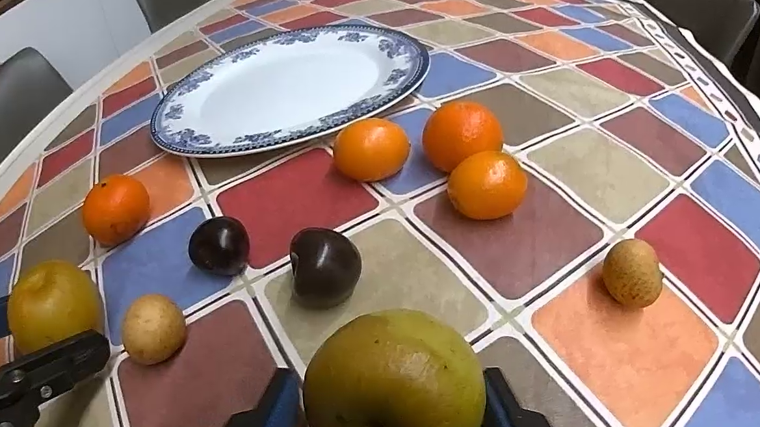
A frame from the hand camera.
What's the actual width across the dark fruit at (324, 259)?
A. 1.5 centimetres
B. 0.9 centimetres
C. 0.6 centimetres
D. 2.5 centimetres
D.

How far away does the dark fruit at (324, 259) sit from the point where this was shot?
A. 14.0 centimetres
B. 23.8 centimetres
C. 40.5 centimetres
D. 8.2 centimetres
A.

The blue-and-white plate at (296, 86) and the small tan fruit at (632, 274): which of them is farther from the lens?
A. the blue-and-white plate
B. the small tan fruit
A.

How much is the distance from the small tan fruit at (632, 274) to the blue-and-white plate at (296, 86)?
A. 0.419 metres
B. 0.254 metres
B.

